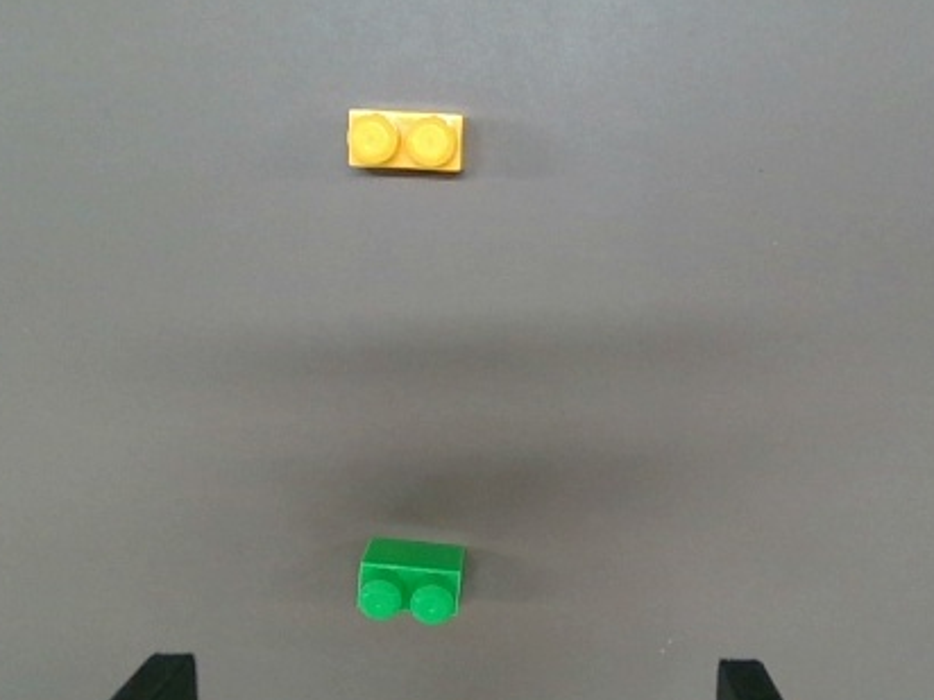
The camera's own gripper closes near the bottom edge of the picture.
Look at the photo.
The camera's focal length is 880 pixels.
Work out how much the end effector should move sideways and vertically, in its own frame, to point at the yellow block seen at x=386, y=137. You'd move 6.1 cm left and 14.7 cm up.
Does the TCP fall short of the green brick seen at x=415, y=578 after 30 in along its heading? No.
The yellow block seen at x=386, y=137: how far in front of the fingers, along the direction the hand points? 32.7 cm in the pointing direction.
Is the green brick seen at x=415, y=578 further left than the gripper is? Yes.
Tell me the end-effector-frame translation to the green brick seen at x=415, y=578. Move the gripper 5.2 cm left, 11.4 cm down and 36.7 cm forward.
